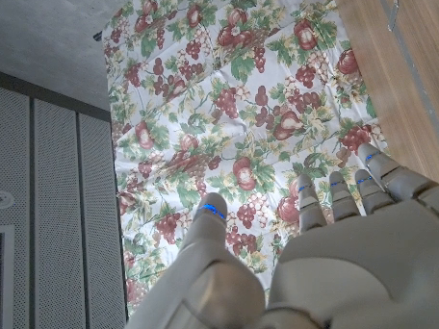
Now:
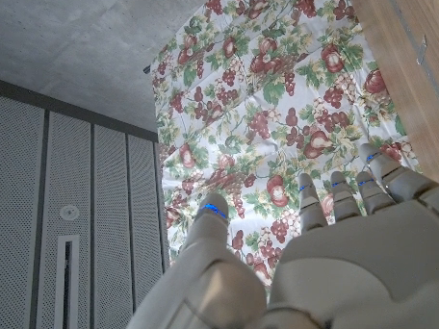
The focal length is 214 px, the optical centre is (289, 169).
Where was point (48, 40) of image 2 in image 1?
out of view
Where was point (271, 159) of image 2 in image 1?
[238, 140]
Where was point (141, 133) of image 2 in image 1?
[93, 111]
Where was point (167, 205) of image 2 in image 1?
[120, 190]
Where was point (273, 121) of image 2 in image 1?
[242, 100]
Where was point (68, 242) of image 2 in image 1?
[0, 234]
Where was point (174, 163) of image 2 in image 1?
[129, 142]
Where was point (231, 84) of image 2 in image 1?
[196, 57]
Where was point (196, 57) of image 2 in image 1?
[156, 25]
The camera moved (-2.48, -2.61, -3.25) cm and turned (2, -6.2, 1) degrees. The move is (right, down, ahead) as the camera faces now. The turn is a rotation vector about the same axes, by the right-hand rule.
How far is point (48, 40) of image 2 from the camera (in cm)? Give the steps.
Match in image 1: out of view, so can't triangulate
Depth by eye ≈ 90.3 cm
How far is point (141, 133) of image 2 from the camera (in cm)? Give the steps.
Match in image 1: (93, 111)
Lens distortion: small, but non-square pixels can throw off triangulation
Depth by eye ≈ 157.4 cm
